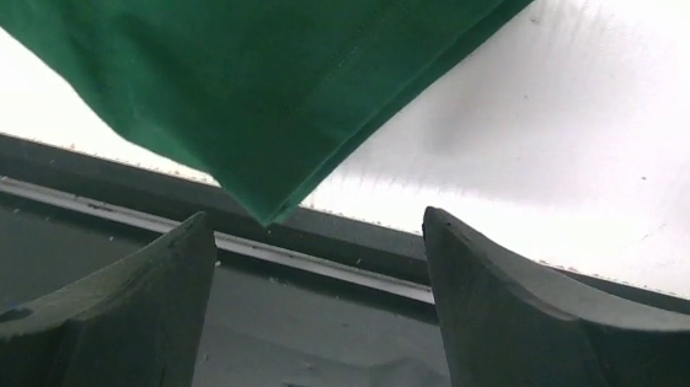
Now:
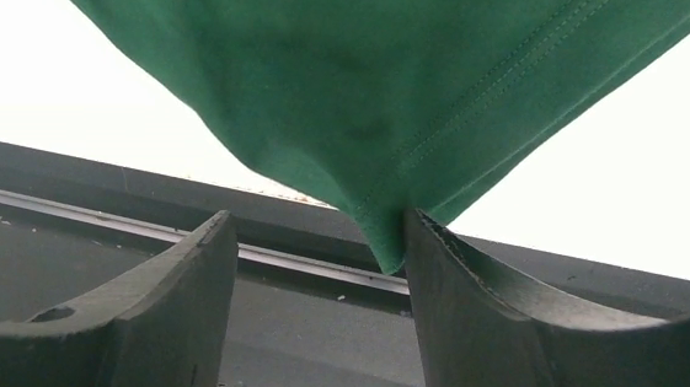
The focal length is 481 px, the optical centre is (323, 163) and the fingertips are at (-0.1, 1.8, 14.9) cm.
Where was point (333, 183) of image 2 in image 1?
[198, 152]
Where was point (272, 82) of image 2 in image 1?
[137, 58]
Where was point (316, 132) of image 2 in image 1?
[178, 104]
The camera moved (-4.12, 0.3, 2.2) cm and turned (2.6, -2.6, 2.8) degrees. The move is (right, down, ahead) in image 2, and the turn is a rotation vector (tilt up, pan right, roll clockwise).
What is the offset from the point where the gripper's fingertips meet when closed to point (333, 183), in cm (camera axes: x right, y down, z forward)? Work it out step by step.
In image 1: (198, 152)
Lens distortion: small
With the camera's turn undone = (198, 152) rotated by (-2.6, 2.6, -2.8) degrees = (221, 179)
Parallax in x = 221 - 333 = -112 px
Pixels from centre = 221 - 323 = -102 px
Depth = (focal length · move right - pixels from centre · move ahead) / parallax = (481 · (-4.12) - (-102) · 2.2) / (-112) = (-1981.72 - (-224.4)) / (-112) = -1757.32 / (-112) = 15.7 cm
Right of the camera = (x - centre x) · depth / focal length = (333 - 323) · 15.7 / 481 = 0.3 cm
Down from the camera = (y - centre y) · depth / focal length = (183 - 163) · 15.7 / 481 = 0.7 cm
From the fingertips = (right, down, depth) - fingertips = (0.3, 0.7, 15.7) - (-0.1, 1.8, 14.9) = (0.4, -1.1, 0.8) cm
Between the fingers? maybe
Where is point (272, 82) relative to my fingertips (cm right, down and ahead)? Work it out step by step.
In image 1: (137, 58)
Lens distortion: small
With the camera's turn undone = (137, 58) rotated by (-2.6, 2.6, -2.8) degrees = (159, 91)
Parallax in x = 159 - 272 = -113 px
Pixels from centre = 159 - 323 = -164 px
Depth = (focal length · move right - pixels from centre · move ahead) / parallax = (481 · (-4.12) - (-164) · 2.2) / (-113) = (-1981.72 - (-360.8)) / (-113) = -1620.92 / (-113) = 14.3 cm
Right of the camera = (x - centre x) · depth / focal length = (272 - 323) · 14.3 / 481 = -1.5 cm
Down from the camera = (y - centre y) · depth / focal length = (82 - 163) · 14.3 / 481 = -2.4 cm
From the fingertips = (right, down, depth) - fingertips = (-1.5, -2.4, 14.3) - (-0.1, 1.8, 14.9) = (-1.4, -4.2, -0.6) cm
Between the fingers? no
